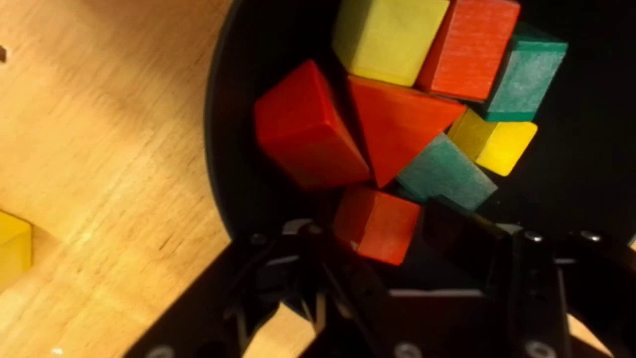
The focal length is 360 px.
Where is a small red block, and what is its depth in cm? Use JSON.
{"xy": [376, 217], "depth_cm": 15.1}
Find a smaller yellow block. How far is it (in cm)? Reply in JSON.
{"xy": [493, 142], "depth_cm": 15.5}
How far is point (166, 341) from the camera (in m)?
0.078
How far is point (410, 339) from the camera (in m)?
0.070
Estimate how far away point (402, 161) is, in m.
0.144
